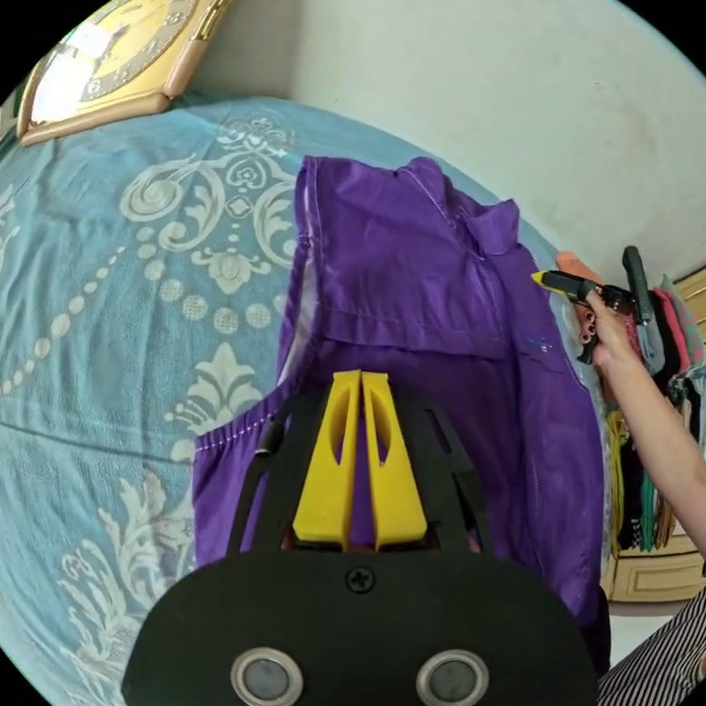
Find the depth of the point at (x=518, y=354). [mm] The point at (x=518, y=354) sits about 245 mm away.
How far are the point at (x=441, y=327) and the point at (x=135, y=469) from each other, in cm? It comes to 23.5 cm.
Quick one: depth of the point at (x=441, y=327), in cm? 21.1 cm or so.
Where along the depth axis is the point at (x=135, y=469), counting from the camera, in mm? Around 96 mm.
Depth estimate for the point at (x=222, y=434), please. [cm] Depth: 11.2 cm.
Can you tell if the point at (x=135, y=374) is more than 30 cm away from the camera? no
